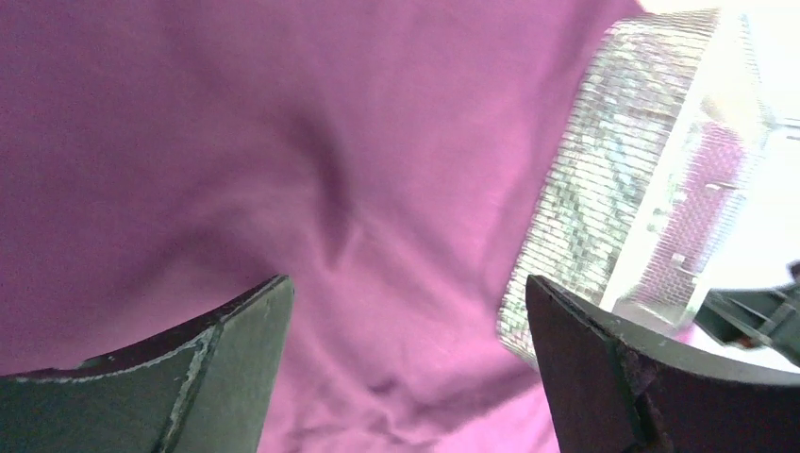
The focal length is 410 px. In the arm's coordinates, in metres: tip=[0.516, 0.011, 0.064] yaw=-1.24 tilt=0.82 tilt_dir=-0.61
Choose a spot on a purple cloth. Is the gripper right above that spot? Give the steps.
Purple cloth: pixel (245, 141)
Where the gripper would land: (343, 240)
Gap right in the picture ≈ -0.036 m
Gap up in the picture ≈ 0.048 m
Picture right, in the arm's axes = (cos(yaw), sin(yaw)) = (cos(-1.24), sin(-1.24)) = (0.325, -0.946)
Picture up, in the arm's axes = (-sin(yaw), cos(yaw)) = (0.946, 0.325)
Move = gap right · picture right + gap up · picture up = -0.036 · (0.325, -0.946) + 0.048 · (0.946, 0.325) = (0.034, 0.050) m
Target = tip + move = (0.516, 0.011) + (0.034, 0.050) = (0.550, 0.061) m
Distance to move = √(0.034² + 0.050²) = 0.060 m
Lined up (within 0.02 m)? 0.060 ≥ 0.02, so no
